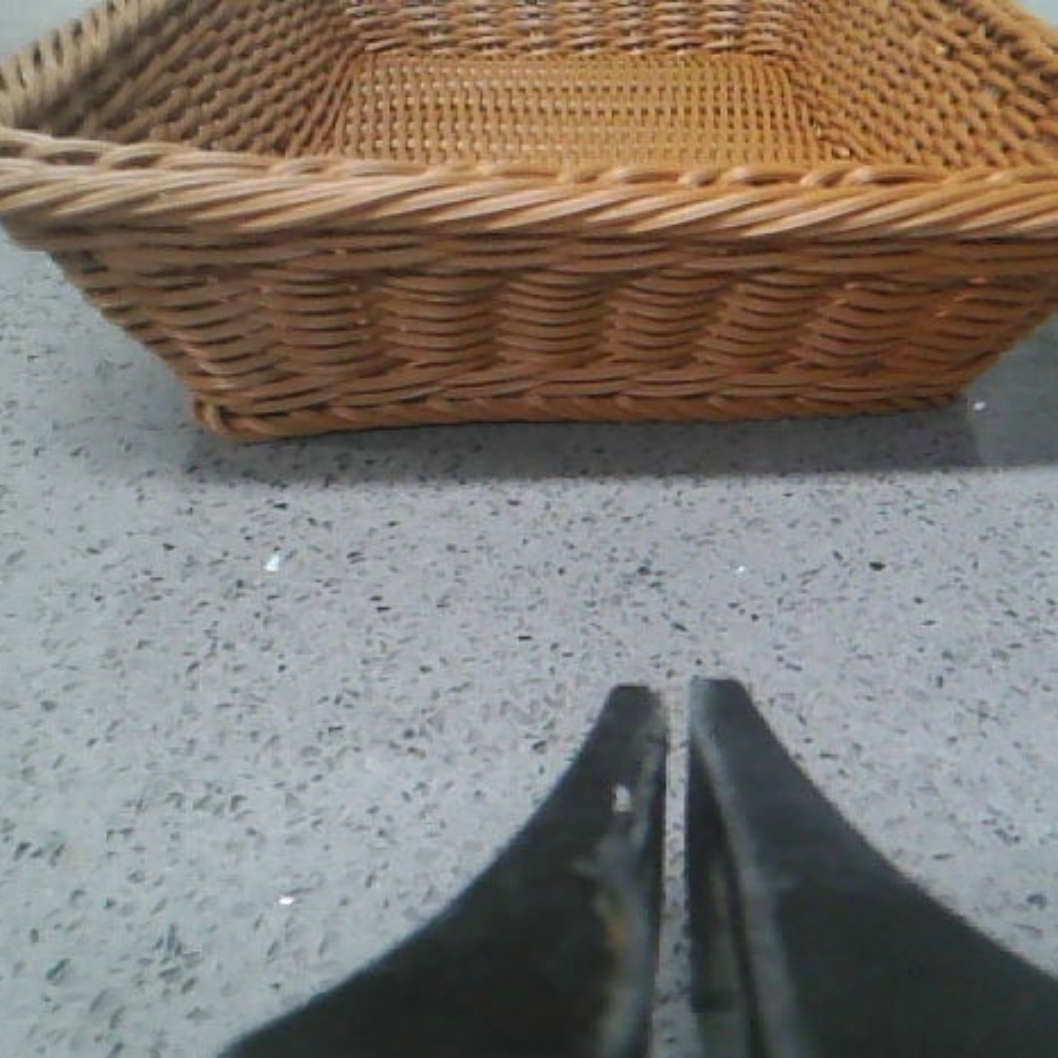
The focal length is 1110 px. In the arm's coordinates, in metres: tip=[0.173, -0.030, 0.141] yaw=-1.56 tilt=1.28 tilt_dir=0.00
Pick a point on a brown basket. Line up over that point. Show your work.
Brown basket: at (372, 214)
Where the gripper would land: (644, 1003)
Gap right in the picture ≈ -0.050 m
Gap up in the picture ≈ 0.097 m
Picture right, in the arm's axes = (cos(yaw), sin(yaw)) = (cos(-1.56), sin(-1.56)) = (0.011, -1.000)
Picture up, in the arm's axes = (-sin(yaw), cos(yaw)) = (1.000, 0.011)
Move = gap right * picture right + gap up * picture up = -0.050 * (0.011, -1.000) + 0.097 * (1.000, 0.011) = (0.096, 0.051) m
Target = tip + move = (0.173, -0.030) + (0.096, 0.051) = (0.269, 0.021) m
Distance to move = sqrt(0.096^2 + 0.051^2) = 0.109 m
Lined up before moving (within 0.02 m)? 0.109 >= 0.02, so no
